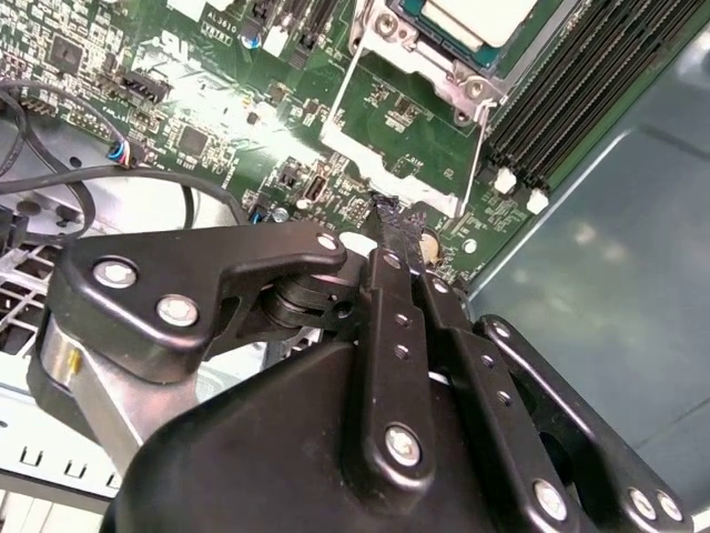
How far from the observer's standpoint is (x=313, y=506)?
55 millimetres

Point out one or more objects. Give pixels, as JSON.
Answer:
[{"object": "raised cpu cover", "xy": [367, 158]}]

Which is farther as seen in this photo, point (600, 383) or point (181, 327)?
point (600, 383)

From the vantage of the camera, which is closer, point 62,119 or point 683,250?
point 683,250

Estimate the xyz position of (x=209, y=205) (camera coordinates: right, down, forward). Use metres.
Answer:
(-0.077, -0.031, 0.235)

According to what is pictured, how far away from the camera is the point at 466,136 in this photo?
20.4 centimetres

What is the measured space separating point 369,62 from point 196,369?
0.514 ft

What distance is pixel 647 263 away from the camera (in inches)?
6.29

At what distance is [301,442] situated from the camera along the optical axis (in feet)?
0.21

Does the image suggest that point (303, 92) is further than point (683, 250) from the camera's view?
Yes

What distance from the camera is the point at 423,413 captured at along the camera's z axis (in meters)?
0.07

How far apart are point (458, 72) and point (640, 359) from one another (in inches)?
5.10

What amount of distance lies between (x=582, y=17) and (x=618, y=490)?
178mm

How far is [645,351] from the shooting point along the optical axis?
146 mm

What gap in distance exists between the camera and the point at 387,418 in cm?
6.5

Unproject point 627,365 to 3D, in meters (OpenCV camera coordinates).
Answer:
(0.094, 0.035, 0.150)

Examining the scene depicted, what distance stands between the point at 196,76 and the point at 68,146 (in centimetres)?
8.1

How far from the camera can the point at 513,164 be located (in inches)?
7.93
